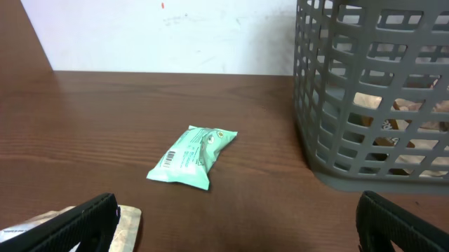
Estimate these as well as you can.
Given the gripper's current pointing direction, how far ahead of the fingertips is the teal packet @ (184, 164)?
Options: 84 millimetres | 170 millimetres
170 millimetres
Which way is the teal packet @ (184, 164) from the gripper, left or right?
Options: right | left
left
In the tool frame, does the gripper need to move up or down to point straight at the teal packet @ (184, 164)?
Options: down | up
down
